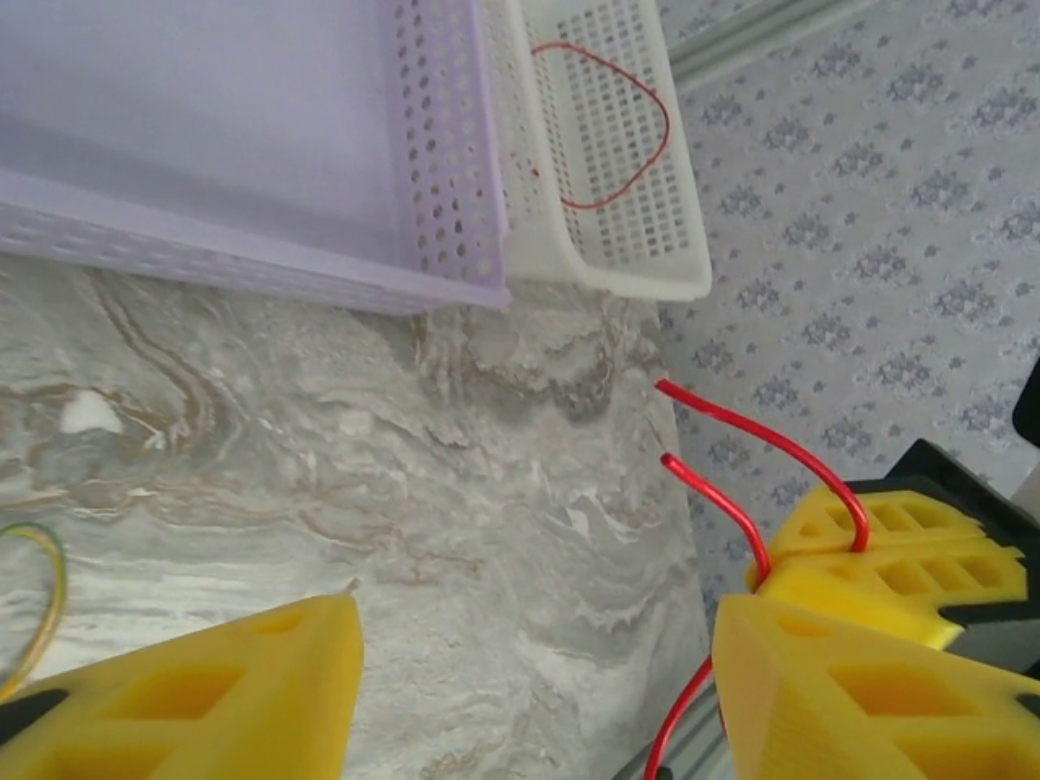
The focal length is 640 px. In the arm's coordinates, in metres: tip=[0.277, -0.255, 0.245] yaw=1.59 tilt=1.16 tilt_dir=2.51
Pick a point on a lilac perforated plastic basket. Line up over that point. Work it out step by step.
Lilac perforated plastic basket: pixel (298, 150)
Going straight down, the gripper lands at: (5, 633)
Offset right in the image ≈ 0.070 m
Offset up in the image ≈ 0.256 m
Image right, in the arm's axes = (cos(yaw), sin(yaw)) = (cos(1.59), sin(1.59)) = (-0.019, 1.000)
Image up, in the arm's axes = (-sin(yaw), cos(yaw)) = (-1.000, -0.019)
Move = offset right × image right + offset up × image up = 0.070 × (-0.019, 1.000) + 0.256 × (-1.000, -0.019) = (-0.257, 0.065) m
Target = tip + move = (0.277, -0.255) + (-0.257, 0.065) = (0.020, -0.190) m
Length of the move = √((-0.257)² + 0.065²) = 0.265 m
Already lined up (within 0.02 m)? 0.265 ≥ 0.02, so no
